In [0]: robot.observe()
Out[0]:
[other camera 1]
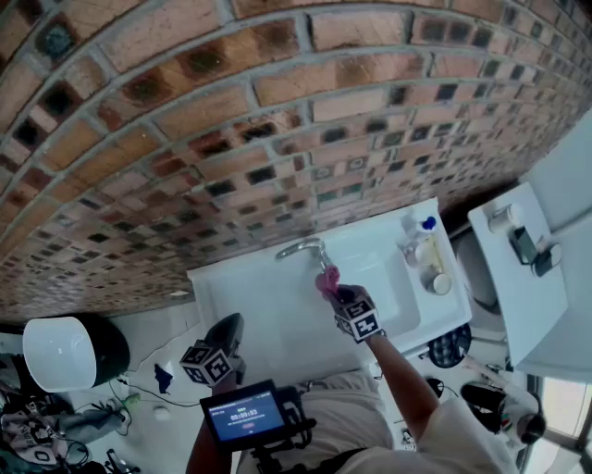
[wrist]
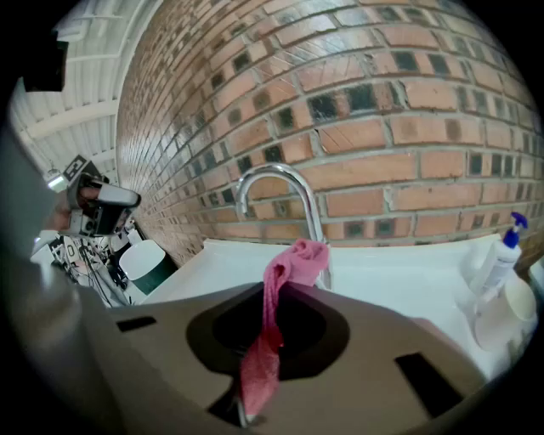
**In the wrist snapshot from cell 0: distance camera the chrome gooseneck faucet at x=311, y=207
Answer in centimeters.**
19.3 centimeters

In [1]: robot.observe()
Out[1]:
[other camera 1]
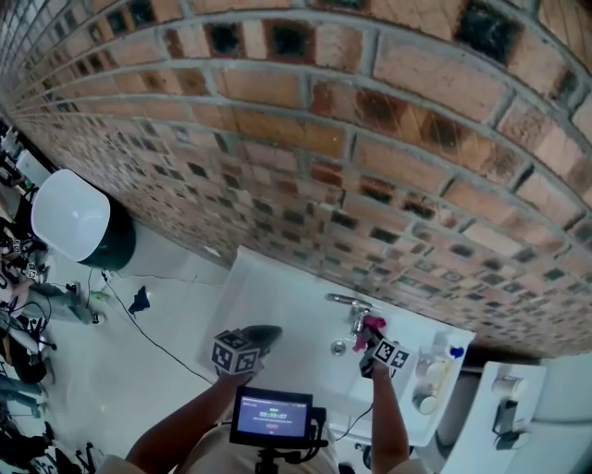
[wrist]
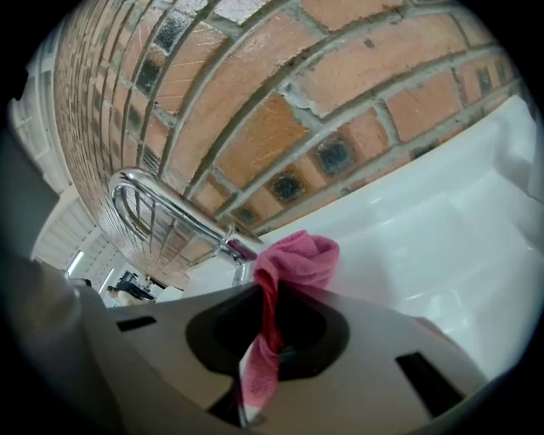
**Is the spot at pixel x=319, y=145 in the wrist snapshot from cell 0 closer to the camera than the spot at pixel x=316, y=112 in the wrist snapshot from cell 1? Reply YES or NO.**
NO

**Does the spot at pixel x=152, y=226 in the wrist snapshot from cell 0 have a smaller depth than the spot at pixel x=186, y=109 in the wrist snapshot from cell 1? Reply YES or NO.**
NO

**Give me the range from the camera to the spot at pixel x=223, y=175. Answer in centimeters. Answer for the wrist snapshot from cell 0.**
34.1 centimeters

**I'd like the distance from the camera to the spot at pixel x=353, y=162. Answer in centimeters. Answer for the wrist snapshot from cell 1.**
11.8 centimeters

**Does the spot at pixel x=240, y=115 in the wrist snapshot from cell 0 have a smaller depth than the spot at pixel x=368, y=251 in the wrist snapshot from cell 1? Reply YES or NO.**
NO

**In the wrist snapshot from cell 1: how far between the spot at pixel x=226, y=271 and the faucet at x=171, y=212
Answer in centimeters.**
22.3 centimeters

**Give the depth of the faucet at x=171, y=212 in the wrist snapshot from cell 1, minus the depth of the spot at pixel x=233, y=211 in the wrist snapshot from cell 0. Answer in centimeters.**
-28.3 centimeters

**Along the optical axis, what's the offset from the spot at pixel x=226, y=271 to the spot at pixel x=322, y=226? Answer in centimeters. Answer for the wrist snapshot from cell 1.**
-12.4 centimeters

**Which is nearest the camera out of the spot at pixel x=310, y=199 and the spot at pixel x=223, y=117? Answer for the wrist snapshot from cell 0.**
The spot at pixel x=310, y=199

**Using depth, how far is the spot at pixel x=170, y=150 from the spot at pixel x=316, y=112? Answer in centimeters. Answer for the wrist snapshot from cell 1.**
19.4 centimeters

